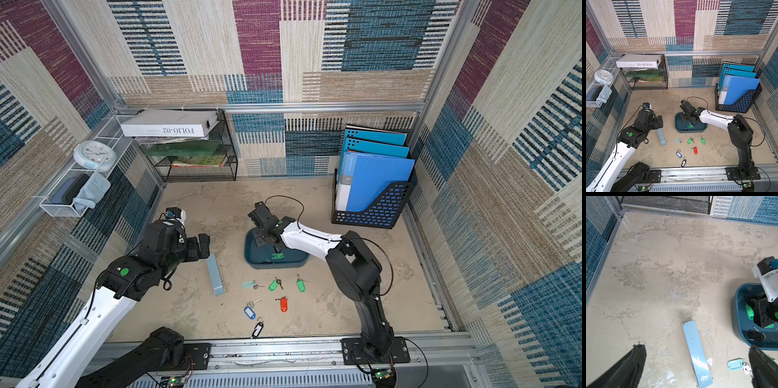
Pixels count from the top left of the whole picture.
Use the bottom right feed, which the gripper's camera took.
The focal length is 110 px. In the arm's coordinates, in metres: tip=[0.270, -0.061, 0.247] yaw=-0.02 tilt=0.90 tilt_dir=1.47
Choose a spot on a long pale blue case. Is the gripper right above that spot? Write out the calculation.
Long pale blue case: at (696, 353)
Spot straight below the gripper: (690, 344)
Offset right in the image ≈ 0.014 m
Offset up in the image ≈ -0.019 m
Image right, in the arm's axes = (cos(yaw), sin(yaw)) = (cos(-0.02), sin(-0.02)) = (1.000, -0.020)
Image up, in the arm's axes = (-sin(yaw), cos(yaw)) = (0.020, 1.000)
Move = offset right * image right + offset up * image up = 0.014 * (1.000, -0.020) + (-0.019) * (0.020, 1.000) = (0.014, -0.019) m
Goal = tip + move = (0.270, -0.061) + (0.014, -0.019) = (0.284, -0.080) m
Length of the move = sqrt(0.014^2 + (-0.019)^2) = 0.024 m
Lined up (within 0.02 m)? 0.024 >= 0.02, so no
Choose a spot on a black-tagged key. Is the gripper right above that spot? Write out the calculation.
Black-tagged key: at (756, 335)
Spot straight below the gripper: (690, 344)
Offset right in the image ≈ 0.200 m
Offset up in the image ≈ 0.020 m
Image right, in the arm's axes = (cos(yaw), sin(yaw)) = (cos(-0.02), sin(-0.02)) = (1.000, -0.020)
Image up, in the arm's axes = (-sin(yaw), cos(yaw)) = (0.020, 1.000)
Move = offset right * image right + offset up * image up = 0.200 * (1.000, -0.020) + 0.020 * (0.020, 1.000) = (0.200, 0.016) m
Goal = tip + move = (0.270, -0.061) + (0.200, 0.016) = (0.470, -0.045) m
Length of the move = sqrt(0.200^2 + 0.016^2) = 0.201 m
Lined up (within 0.02 m)? 0.201 >= 0.02, so no
